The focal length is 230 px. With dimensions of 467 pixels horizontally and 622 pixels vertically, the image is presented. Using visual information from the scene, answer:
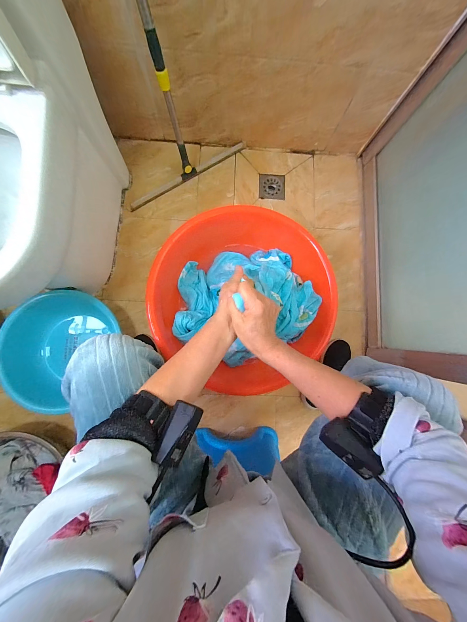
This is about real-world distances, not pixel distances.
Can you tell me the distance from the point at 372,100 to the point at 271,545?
1.058 metres

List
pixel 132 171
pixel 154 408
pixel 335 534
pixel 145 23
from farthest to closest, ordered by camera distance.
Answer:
pixel 132 171
pixel 145 23
pixel 335 534
pixel 154 408

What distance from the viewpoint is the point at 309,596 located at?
0.507ft

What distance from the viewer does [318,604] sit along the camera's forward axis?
0.487 feet

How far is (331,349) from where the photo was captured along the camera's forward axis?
0.797 meters

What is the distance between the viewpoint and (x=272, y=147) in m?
0.904

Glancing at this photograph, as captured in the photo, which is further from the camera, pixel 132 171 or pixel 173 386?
pixel 132 171

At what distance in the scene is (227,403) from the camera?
31.02 inches

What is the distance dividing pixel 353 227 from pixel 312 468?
2.620 feet

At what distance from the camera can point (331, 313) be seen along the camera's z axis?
0.673 meters

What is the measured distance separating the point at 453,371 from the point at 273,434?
1.701 ft

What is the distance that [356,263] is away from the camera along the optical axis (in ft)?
2.757

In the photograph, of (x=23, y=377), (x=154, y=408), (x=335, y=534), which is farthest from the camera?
(x=23, y=377)

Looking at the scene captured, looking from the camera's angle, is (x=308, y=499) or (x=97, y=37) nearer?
(x=308, y=499)

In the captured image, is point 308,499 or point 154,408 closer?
point 154,408

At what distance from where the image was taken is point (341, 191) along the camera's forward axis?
875 mm

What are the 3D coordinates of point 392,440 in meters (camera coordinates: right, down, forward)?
(0.182, 0.148, 0.266)

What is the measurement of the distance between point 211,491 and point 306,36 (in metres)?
0.973

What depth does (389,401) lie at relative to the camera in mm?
295

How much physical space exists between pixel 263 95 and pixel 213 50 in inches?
7.07

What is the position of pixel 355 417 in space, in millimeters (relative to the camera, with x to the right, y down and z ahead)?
(157, 137, 300)

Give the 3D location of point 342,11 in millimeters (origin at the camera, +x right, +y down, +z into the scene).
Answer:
(239, -659, 511)

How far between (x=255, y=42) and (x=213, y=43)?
103mm
